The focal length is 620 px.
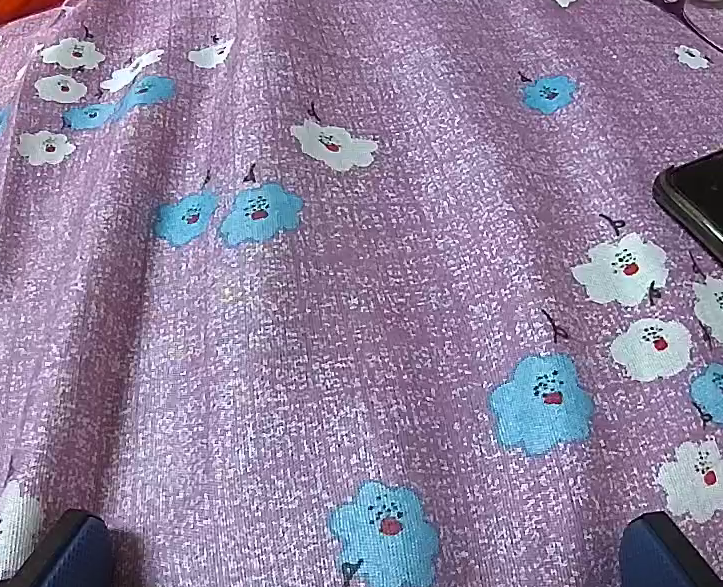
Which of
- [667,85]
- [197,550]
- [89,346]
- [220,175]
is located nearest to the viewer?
[197,550]

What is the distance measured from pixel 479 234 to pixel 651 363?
56 mm

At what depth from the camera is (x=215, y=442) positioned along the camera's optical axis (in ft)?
0.405

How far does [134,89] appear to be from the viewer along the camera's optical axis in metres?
0.208

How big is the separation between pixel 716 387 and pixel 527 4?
0.202m

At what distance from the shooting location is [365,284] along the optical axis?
0.151m

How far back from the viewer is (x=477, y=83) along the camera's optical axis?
0.694 feet

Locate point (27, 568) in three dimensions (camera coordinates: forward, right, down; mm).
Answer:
(81, -54, 43)

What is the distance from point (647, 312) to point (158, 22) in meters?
0.236

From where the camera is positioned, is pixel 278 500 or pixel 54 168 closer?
pixel 278 500

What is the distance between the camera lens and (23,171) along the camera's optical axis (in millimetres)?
183

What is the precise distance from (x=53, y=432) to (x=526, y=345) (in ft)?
0.362

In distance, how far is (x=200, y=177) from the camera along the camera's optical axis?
178mm

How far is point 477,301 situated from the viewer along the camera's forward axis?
147 mm

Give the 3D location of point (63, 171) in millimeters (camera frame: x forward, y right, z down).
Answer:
(184, -98, -42)

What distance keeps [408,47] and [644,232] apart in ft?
0.390

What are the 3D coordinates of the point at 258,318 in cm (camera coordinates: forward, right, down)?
(14.4, -2.4, 0.6)

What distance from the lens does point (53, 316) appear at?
14.6 cm

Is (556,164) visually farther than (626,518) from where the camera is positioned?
Yes

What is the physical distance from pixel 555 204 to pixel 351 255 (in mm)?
62

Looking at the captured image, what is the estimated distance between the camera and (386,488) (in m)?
0.117

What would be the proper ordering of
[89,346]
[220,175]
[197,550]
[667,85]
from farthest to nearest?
[667,85] > [220,175] > [89,346] > [197,550]

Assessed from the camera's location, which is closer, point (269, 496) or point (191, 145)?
point (269, 496)
